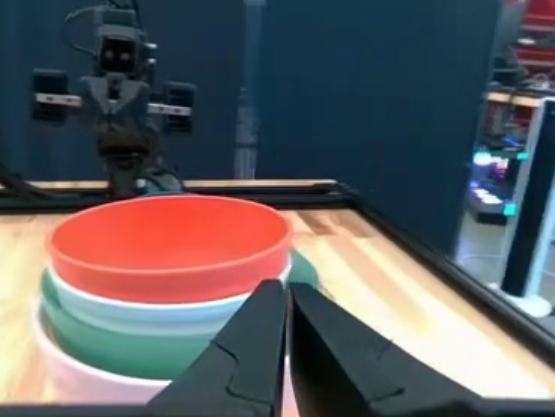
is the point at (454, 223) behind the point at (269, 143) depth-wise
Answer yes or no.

Yes.

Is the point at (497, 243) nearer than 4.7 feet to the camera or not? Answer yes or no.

No.

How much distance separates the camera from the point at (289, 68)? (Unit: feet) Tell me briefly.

I'd estimate 5.4 feet.

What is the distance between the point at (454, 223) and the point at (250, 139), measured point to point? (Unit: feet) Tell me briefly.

They're about 3.0 feet apart.

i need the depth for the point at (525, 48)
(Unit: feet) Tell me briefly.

About 12.4 feet from the camera.

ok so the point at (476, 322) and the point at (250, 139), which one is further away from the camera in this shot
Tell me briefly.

That would be the point at (250, 139).

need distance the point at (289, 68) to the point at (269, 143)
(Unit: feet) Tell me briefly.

It's about 0.8 feet.

